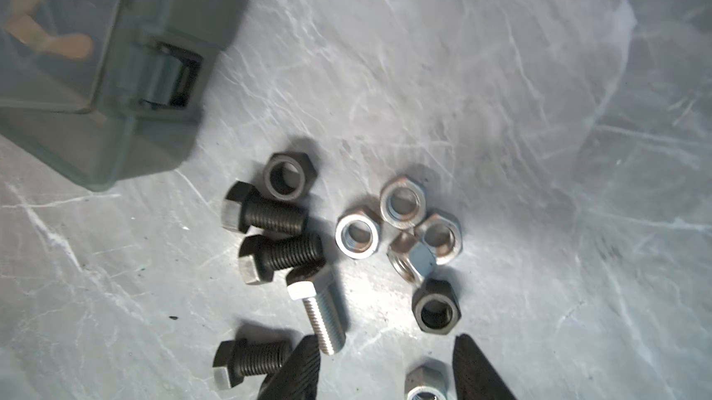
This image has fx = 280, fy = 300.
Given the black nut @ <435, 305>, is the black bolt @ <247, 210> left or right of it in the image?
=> Left
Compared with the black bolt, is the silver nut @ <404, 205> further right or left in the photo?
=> Right
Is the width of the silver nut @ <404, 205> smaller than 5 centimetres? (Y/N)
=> Y
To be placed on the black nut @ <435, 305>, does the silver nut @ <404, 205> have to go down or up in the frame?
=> Down
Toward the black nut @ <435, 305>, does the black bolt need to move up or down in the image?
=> Down
